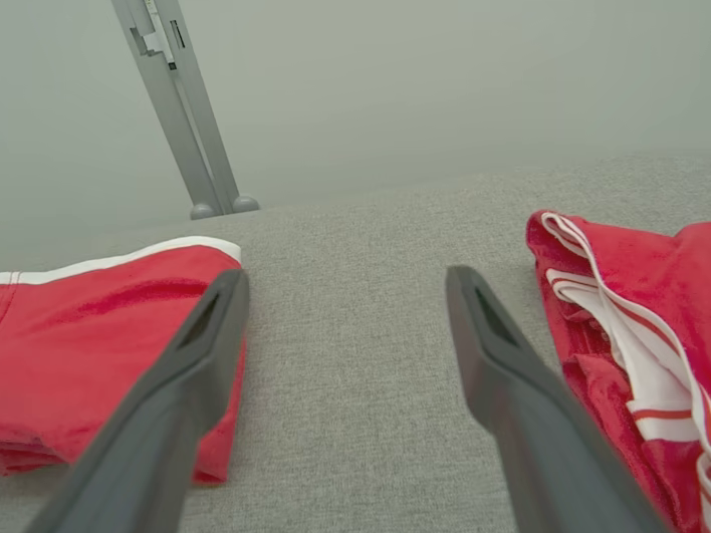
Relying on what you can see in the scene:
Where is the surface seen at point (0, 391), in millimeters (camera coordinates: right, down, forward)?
(-163, 58, 217)

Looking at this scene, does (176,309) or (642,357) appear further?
(176,309)

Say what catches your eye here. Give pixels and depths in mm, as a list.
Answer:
- garment [68, 346]: 250 mm

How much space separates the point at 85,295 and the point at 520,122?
623 mm

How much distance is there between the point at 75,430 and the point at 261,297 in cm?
14.6

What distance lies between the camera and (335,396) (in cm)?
25.8

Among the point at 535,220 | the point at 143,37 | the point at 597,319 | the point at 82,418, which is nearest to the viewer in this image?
the point at 82,418

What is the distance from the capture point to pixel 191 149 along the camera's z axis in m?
0.712

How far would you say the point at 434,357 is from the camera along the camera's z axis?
0.270 metres

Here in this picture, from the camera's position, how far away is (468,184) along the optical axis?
43.7 cm

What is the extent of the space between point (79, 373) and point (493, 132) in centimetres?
63.8

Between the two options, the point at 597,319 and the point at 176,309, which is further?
the point at 176,309

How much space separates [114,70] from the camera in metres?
0.639

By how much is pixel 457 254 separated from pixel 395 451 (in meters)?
0.152

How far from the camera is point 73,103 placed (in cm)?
66.0

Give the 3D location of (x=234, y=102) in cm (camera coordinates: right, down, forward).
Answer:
(-17.2, -22.8, 67.3)

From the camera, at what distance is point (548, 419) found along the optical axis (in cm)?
7.3

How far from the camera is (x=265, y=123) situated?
0.693 metres
